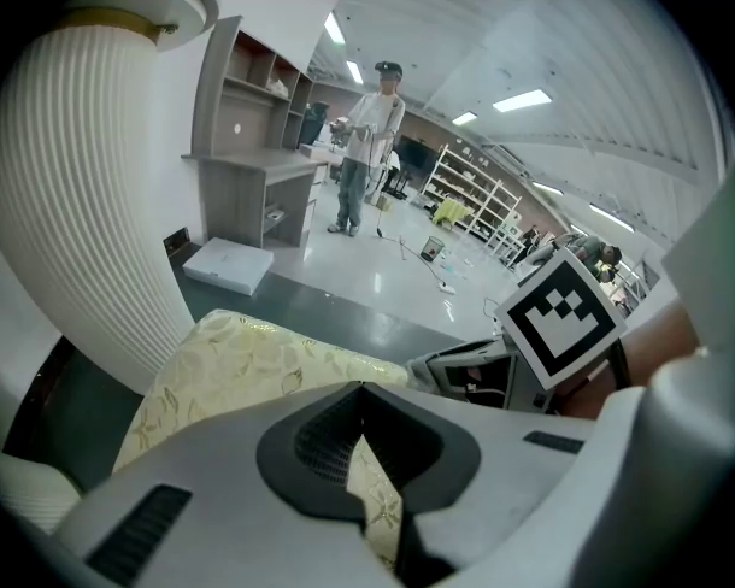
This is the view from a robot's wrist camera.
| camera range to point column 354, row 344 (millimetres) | 690 |
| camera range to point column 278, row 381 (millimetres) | 130 |
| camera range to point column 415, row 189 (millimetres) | 4510 |
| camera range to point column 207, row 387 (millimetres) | 101 |
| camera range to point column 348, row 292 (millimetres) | 1345 |
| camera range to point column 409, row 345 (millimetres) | 789 |
